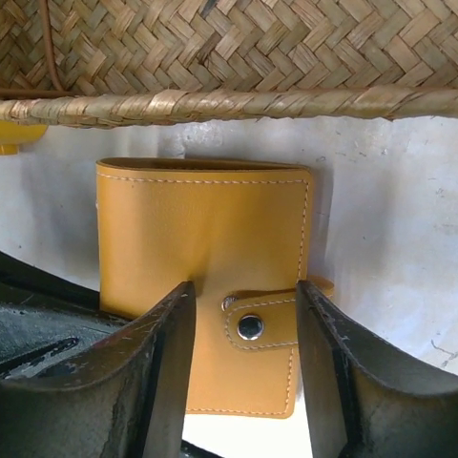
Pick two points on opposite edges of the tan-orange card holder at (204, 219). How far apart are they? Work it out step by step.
Actual span ≈ 10.0 cm
Opposite edges: (192, 413), (206, 160)
Span in the image = sqrt((206 - 192)^2 + (413 - 160)^2) = 253 px
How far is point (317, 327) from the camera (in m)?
0.100
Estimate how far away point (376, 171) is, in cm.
14.0
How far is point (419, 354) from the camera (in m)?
0.152
